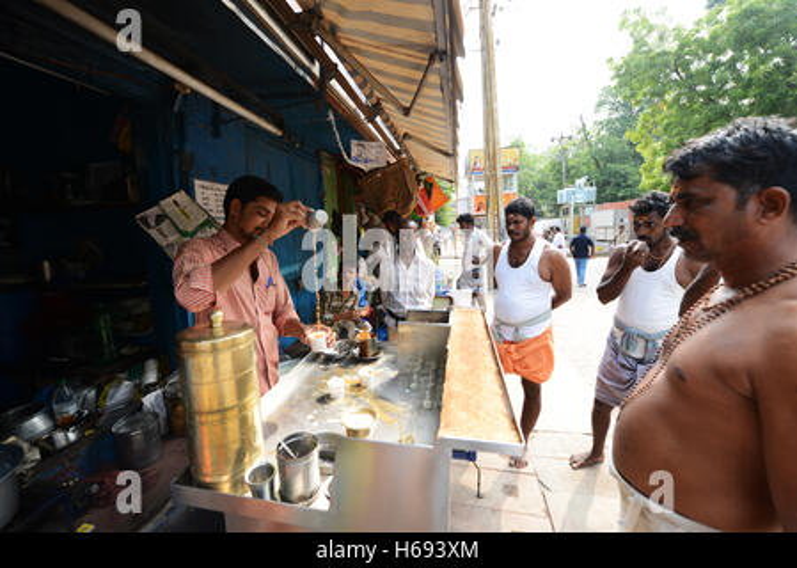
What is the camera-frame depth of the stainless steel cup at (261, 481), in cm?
124.2
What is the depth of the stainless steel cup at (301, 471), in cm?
125.2
